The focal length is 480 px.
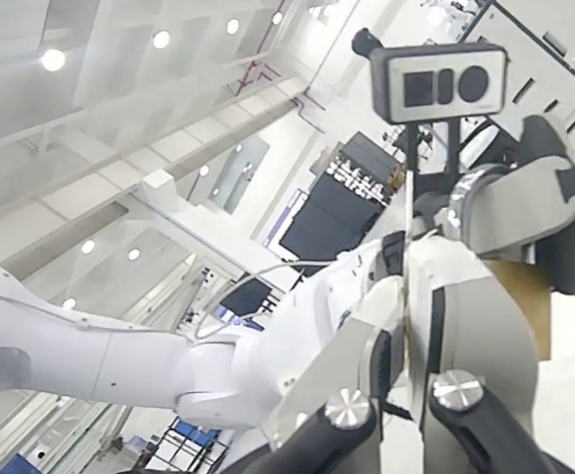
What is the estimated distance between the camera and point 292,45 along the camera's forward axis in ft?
18.98

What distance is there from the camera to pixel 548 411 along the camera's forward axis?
0.37 metres

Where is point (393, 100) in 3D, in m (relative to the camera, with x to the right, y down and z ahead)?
(0.054, -0.069, 0.237)

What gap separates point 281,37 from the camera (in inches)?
228.15

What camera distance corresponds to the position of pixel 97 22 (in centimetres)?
391.5

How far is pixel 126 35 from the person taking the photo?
423.9 centimetres

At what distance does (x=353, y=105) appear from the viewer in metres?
5.41

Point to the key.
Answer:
(403, 315)

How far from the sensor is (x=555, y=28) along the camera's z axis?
5.561 ft

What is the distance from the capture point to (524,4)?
1697 millimetres

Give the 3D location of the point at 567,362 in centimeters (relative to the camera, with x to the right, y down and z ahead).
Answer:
(25.0, 11.0, 38.6)
